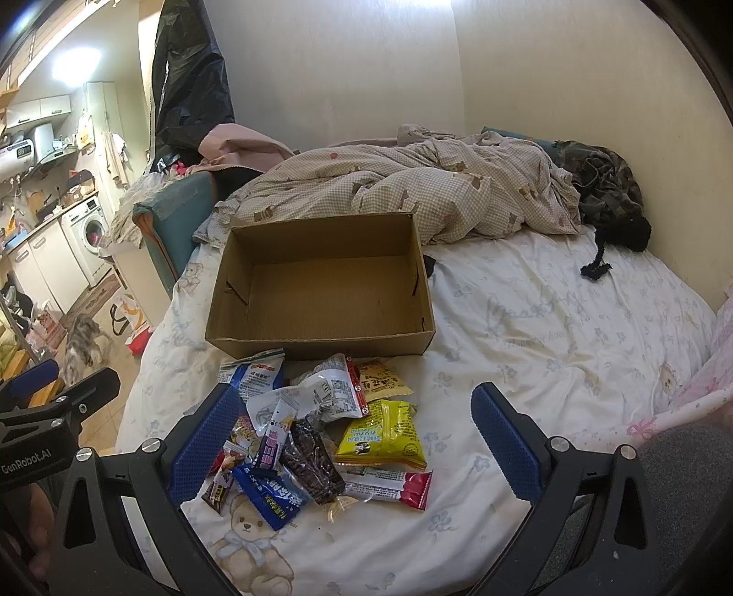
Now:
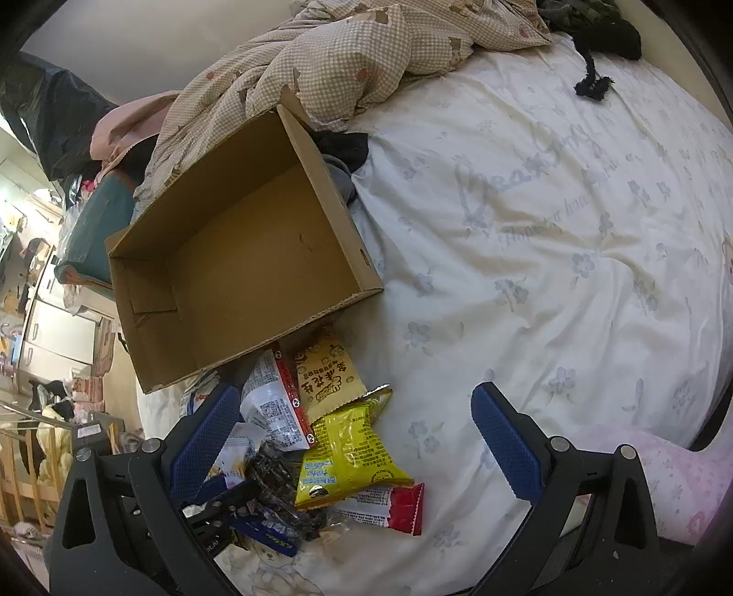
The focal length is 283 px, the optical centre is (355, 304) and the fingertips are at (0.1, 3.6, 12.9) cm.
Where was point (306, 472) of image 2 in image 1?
[352, 434]
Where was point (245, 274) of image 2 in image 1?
[325, 307]
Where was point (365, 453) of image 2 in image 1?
[405, 427]
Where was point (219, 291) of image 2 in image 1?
[296, 309]
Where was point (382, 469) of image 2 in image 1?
[412, 442]
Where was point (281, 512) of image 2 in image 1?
[302, 472]
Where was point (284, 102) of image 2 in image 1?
[415, 215]
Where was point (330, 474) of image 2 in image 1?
[378, 434]
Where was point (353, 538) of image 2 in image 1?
[355, 516]
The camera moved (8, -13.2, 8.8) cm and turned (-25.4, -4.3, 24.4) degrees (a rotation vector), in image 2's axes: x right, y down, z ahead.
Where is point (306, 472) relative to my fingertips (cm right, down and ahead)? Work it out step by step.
Same point in image 1: (352, 434)
Lens distortion: too large to triangulate
Depth ~ 18.4 cm
Right of the camera ~ -3.6 cm
Down from the camera ~ 12.6 cm
From the fingertips = (right, down, depth) - fingertips = (-3.6, 12.6, 18.4) - (0.1, 3.6, 12.9) = (-3.7, 9.0, 5.5) cm
Would the fingertips close on that exact spot? no
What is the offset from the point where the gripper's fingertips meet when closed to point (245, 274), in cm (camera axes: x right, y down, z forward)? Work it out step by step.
Same point in image 1: (325, 307)
Lens distortion: small
Without the rotation = (325, 307) rotated by (25.4, 4.3, -24.4) degrees = (320, 187)
Disparity in y = 187 - 274 = -87 px
Pixels from centre = 187 - 304 = -117 px
Depth = (focal length * move down - pixels from centre * move ahead) / disparity = (283 * (-13.2) - (-117) * 8.8) / (-87) = (-3735.6 - (-1029.6)) / (-87) = -2706 / (-87) = 31.1 cm
Right of the camera ~ -12.8 cm
Down from the camera ~ -3.5 cm
From the fingertips = (right, down, depth) - fingertips = (-12.8, -3.5, 31.1) - (0.1, 3.6, 12.9) = (-12.9, -7.1, 18.2) cm
Would the fingertips close on that exact spot? no
